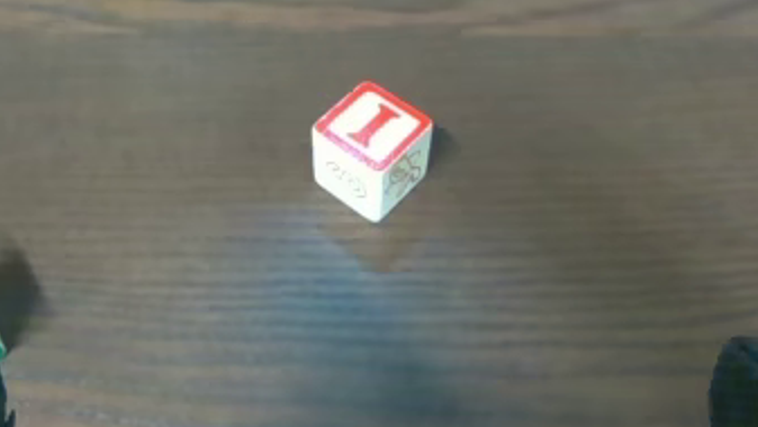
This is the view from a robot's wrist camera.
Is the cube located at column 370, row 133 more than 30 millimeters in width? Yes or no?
yes
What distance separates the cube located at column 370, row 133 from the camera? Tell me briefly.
240 millimeters.
